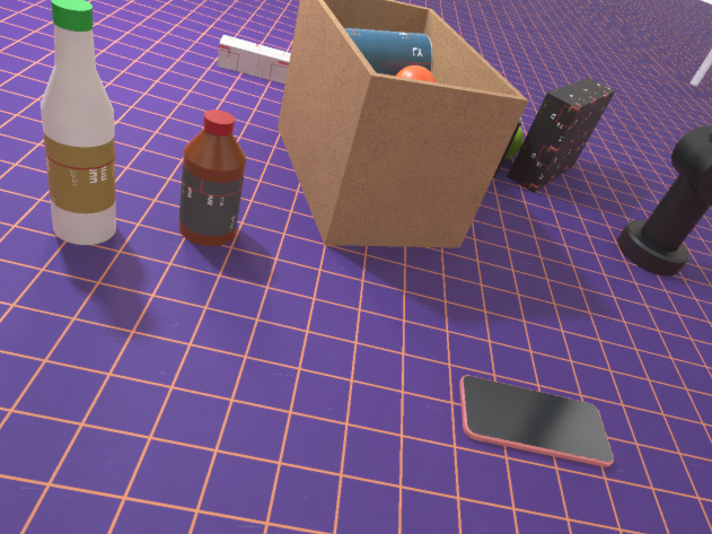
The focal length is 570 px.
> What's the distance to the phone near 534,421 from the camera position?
56.2 centimeters
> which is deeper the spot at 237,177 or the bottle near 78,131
the spot at 237,177
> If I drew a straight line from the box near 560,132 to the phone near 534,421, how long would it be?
54.6 centimeters
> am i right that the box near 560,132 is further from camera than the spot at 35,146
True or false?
true
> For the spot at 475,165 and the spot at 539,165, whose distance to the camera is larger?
the spot at 539,165
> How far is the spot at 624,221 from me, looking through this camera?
99.8 centimeters
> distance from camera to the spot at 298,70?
81.8 centimeters
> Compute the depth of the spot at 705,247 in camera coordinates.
100.5 centimeters
